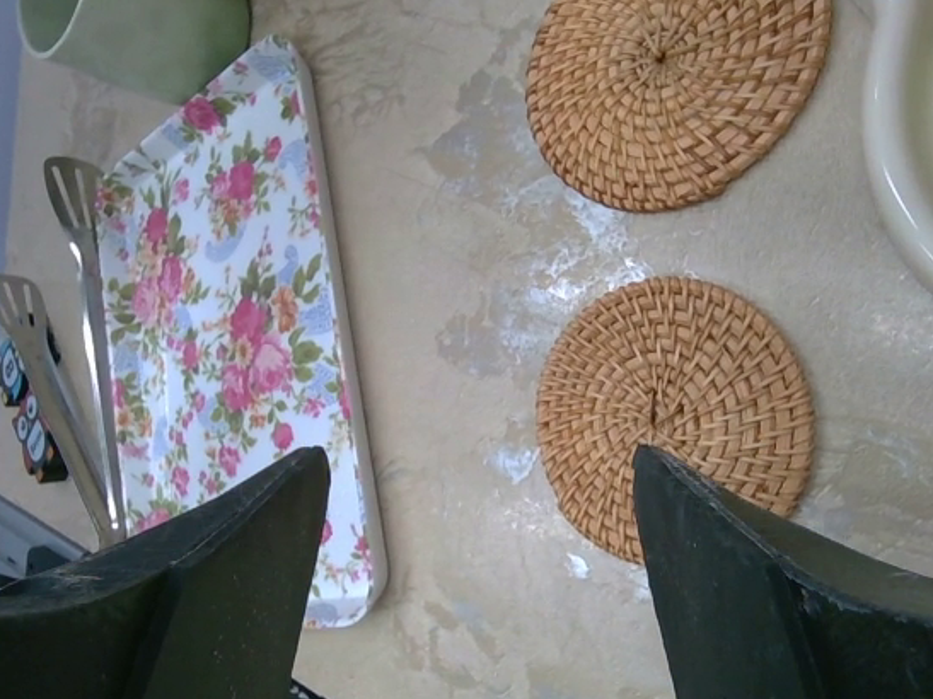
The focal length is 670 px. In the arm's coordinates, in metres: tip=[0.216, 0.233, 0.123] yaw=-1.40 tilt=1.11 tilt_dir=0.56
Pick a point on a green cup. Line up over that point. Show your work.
Green cup: pixel (156, 29)
Spot straight below the gripper: (665, 457)
Error right in the image ≈ -0.234 m
Error up in the image ≈ 0.216 m
Image right, in the arm's axes = (cos(yaw), sin(yaw)) = (cos(-1.40), sin(-1.40)) = (0.170, -0.985)
Image up, in the arm's axes = (-sin(yaw), cos(yaw)) = (0.985, 0.170)
Move = error right × image right + error up × image up = -0.234 × (0.170, -0.985) + 0.216 × (0.985, 0.170) = (0.173, 0.267) m
Goal = tip + move = (0.216, 0.233) + (0.173, 0.267) = (0.389, 0.500) m
Distance to move = √(0.173² + 0.267²) = 0.318 m
Already lined up (within 0.02 m)? 0.318 ≥ 0.02, so no
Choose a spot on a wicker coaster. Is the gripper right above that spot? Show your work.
Wicker coaster: pixel (667, 363)
Spot straight below the gripper: (665, 457)
Error right in the image ≈ 0.004 m
Error up in the image ≈ 0.032 m
Image right, in the arm's axes = (cos(yaw), sin(yaw)) = (cos(-1.40), sin(-1.40)) = (0.170, -0.985)
Image up, in the arm's axes = (-sin(yaw), cos(yaw)) = (0.985, 0.170)
Move = error right × image right + error up × image up = 0.004 × (0.170, -0.985) + 0.032 × (0.985, 0.170) = (0.032, 0.002) m
Goal = tip + move = (0.216, 0.233) + (0.032, 0.002) = (0.248, 0.235) m
Distance to move = √(0.032² + 0.002²) = 0.032 m
Lined up (within 0.02 m)? 0.032 ≥ 0.02, so no
